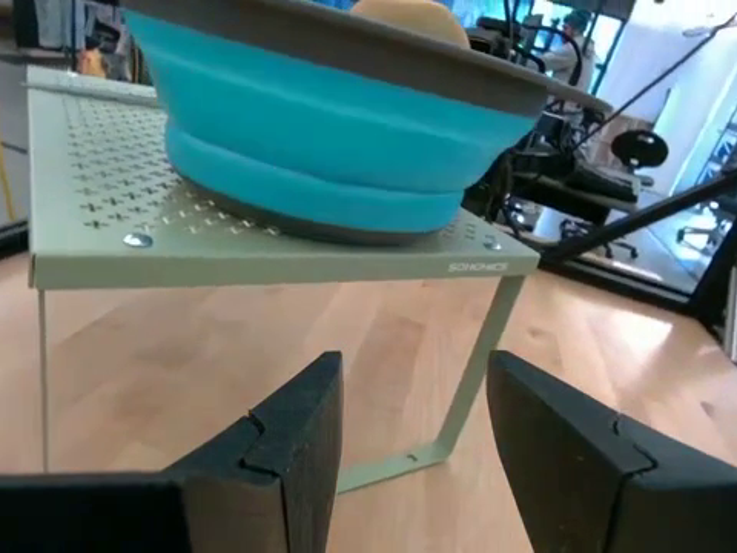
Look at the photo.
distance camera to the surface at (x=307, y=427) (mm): 70
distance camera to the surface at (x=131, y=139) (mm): 273
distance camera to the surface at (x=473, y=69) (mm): 153
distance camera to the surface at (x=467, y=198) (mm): 739
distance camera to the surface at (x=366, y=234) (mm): 199
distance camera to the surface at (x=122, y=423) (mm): 285
